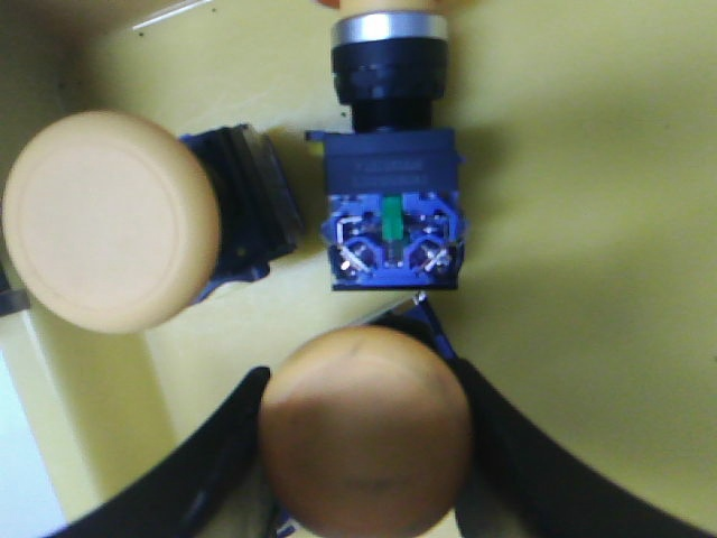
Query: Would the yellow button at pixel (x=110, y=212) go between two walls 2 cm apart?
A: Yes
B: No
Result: B
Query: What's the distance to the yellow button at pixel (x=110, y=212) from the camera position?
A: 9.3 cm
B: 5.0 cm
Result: A
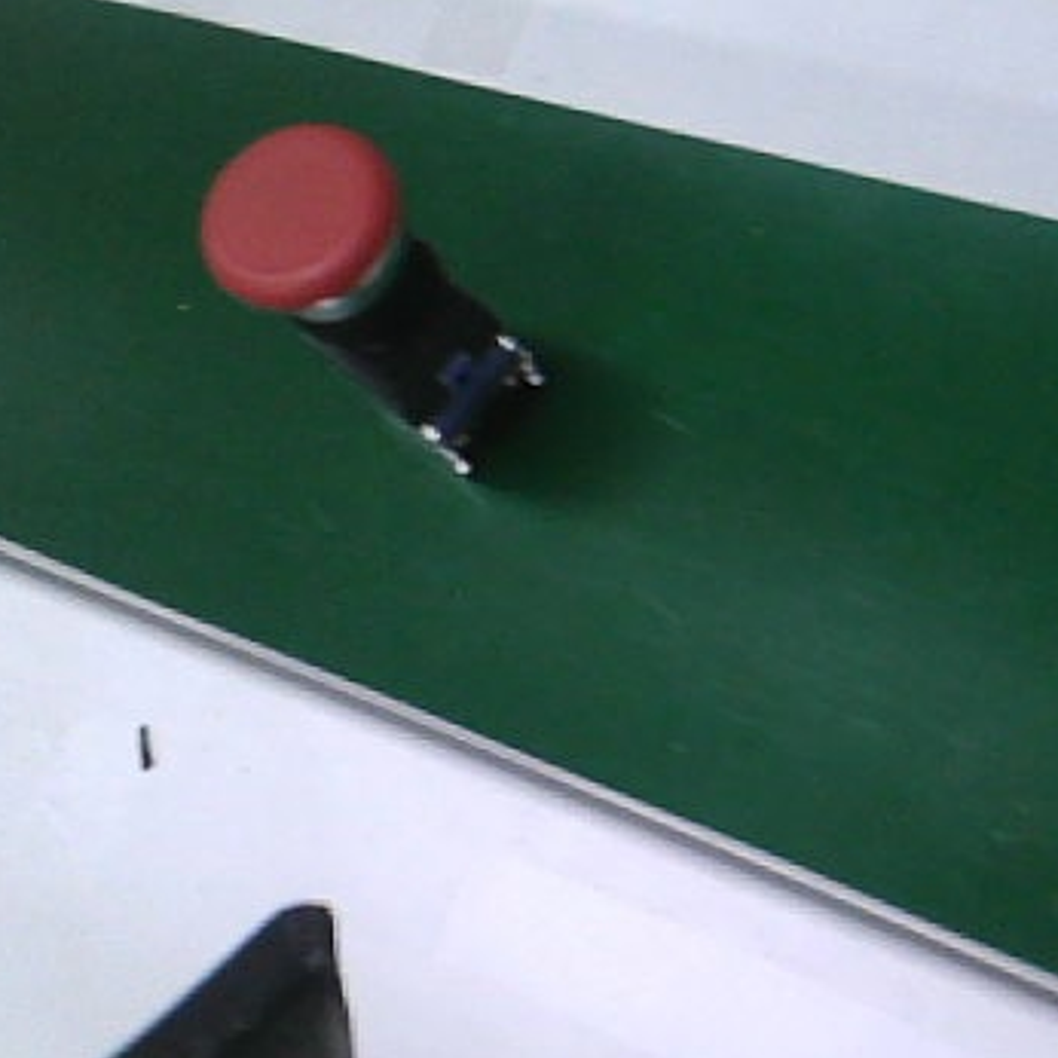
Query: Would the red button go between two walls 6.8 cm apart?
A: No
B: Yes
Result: B
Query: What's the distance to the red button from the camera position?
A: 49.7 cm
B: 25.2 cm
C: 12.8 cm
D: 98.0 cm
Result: B
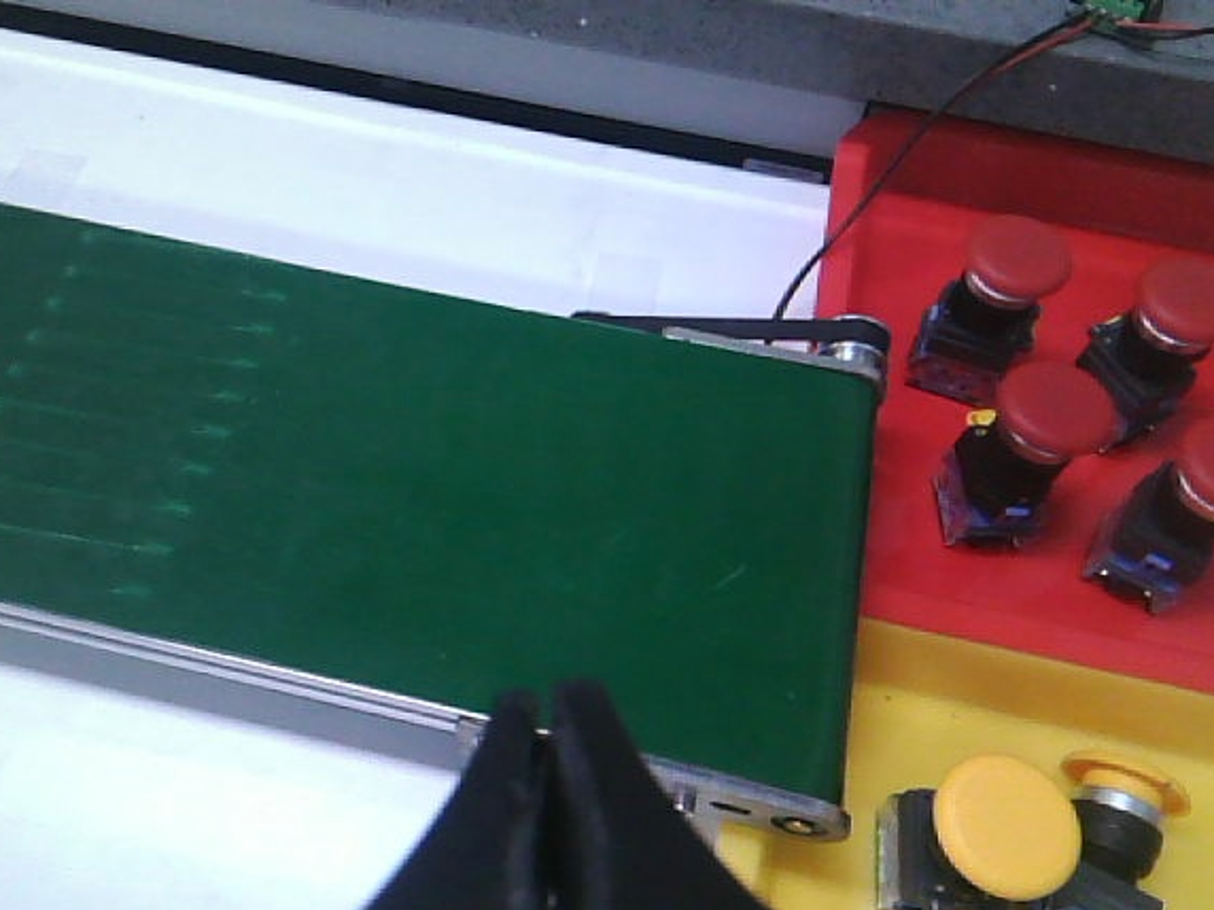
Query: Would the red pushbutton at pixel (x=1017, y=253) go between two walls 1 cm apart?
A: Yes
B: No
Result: B
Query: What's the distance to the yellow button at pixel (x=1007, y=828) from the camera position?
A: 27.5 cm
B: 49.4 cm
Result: A
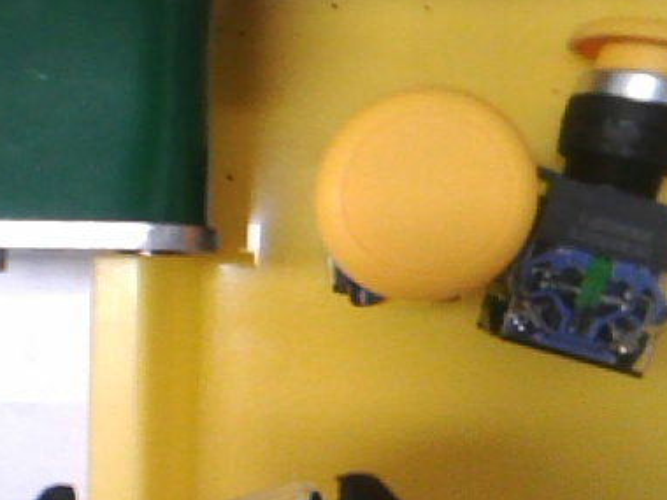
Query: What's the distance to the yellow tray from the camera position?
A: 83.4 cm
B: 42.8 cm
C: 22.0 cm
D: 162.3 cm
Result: C
